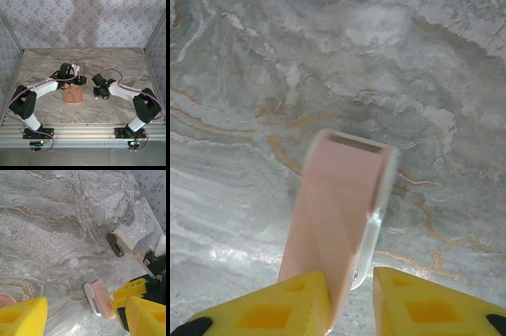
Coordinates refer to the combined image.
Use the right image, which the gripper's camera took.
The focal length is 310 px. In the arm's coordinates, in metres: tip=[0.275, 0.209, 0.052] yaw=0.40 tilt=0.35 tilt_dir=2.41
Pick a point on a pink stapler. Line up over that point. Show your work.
Pink stapler: pixel (340, 206)
Going straight down, the gripper lands at: (348, 283)
Gap right in the picture: about -0.002 m
Gap up in the picture: about 0.025 m
Picture right, in the arm's axes = (cos(yaw), sin(yaw)) = (cos(0.40), sin(0.40)) = (0.921, 0.389)
Picture up, in the arm's axes = (-sin(yaw), cos(yaw)) = (-0.389, 0.921)
Move = gap right * picture right + gap up * picture up = -0.002 * (0.921, 0.389) + 0.025 * (-0.389, 0.921) = (-0.012, 0.022) m
Target = tip + move = (0.275, 0.209) + (-0.012, 0.022) = (0.263, 0.231) m
Distance to move = sqrt((-0.012)^2 + 0.022^2) = 0.025 m
Lined up before the move (within 0.02 m)? 0.025 >= 0.02, so no
